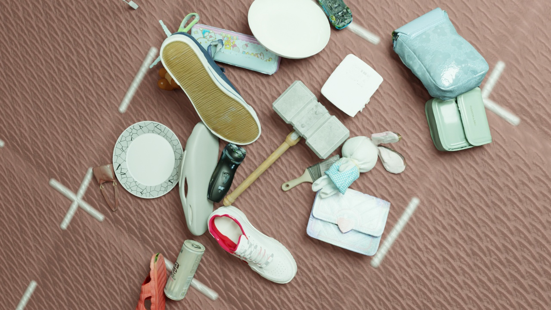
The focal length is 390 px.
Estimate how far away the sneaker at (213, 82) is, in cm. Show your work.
Opposite edges: (166, 38), (250, 143)
Real size parallel to the image plane ≈ 30.0 cm
Size in pixels = √((250 − 166)² + (143 − 38)²) = 134 px
Distance from the camera = focal length × real size / size in pixels = 390 × 30.0 / 134 = 87.3 cm
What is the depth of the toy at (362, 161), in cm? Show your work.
Opposite edges: (312, 188), (400, 136)
Real size parallel to the image plane ≈ 22.0 cm
Size in pixels = √((400 − 312)² + (188 − 136)²) = 102 px
Distance from the camera = focal length × real size / size in pixels = 390 × 22.0 / 102 = 84.1 cm
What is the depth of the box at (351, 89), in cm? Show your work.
Opposite edges: (367, 64), (336, 106)
Real size parallel to the image plane ≈ 11.6 cm
Size in pixels = √((367 − 336)² + (106 − 64)²) = 52 px
Distance from the camera = focal length × real size / size in pixels = 390 × 11.6 / 52 = 87.0 cm
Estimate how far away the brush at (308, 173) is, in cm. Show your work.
Opposite edges: (283, 191), (339, 155)
Real size parallel to the image plane ≈ 15.0 cm
Size in pixels = √((339 − 283)² + (191 − 155)²) = 67 px
Distance from the camera = focal length × real size / size in pixels = 390 × 15.0 / 67 = 87.3 cm
